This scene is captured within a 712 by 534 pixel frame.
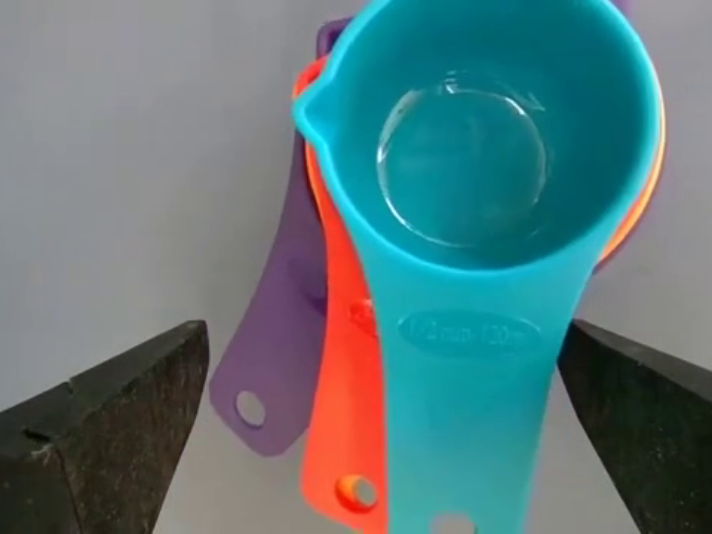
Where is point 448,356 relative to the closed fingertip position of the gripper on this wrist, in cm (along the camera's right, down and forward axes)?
(0.8, -0.2, -1.4)

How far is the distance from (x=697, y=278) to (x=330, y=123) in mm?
116

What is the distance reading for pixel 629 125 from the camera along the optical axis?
0.093m

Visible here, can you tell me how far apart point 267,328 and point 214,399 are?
32mm

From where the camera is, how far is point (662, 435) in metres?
0.080

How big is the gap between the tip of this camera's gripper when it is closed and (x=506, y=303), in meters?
0.029

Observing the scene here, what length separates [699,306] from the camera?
139 mm

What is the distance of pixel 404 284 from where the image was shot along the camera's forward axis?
0.091 meters

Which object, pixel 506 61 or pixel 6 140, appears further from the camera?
pixel 6 140

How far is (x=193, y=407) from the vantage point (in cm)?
9.7

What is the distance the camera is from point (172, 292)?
0.571 ft

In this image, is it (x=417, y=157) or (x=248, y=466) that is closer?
(x=417, y=157)

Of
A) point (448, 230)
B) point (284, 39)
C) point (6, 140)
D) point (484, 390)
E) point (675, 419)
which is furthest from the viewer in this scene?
point (6, 140)

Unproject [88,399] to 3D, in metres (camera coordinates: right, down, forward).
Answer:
(-0.038, 0.019, 0.069)

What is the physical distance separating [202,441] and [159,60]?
14.2cm

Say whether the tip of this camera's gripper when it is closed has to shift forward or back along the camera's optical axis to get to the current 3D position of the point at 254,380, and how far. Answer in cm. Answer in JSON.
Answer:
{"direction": "forward", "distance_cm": 5.4}

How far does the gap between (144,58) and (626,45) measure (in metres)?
0.169

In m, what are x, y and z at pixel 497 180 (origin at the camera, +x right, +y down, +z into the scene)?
(0.034, -0.021, 0.118)

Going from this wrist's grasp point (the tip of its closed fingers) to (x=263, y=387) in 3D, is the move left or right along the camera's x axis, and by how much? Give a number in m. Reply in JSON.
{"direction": "left", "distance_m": 0.040}

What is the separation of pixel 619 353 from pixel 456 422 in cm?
3.4

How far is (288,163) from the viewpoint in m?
0.170

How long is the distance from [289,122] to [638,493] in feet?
0.476

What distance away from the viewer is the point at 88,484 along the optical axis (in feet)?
0.210

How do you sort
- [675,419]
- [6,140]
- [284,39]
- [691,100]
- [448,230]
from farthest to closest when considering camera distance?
[6,140] → [284,39] → [691,100] → [448,230] → [675,419]

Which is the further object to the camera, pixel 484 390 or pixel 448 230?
pixel 448 230

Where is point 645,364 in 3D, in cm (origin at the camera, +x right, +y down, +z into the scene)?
(5.0, 1.7, 8.4)

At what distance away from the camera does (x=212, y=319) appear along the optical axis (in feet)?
0.557
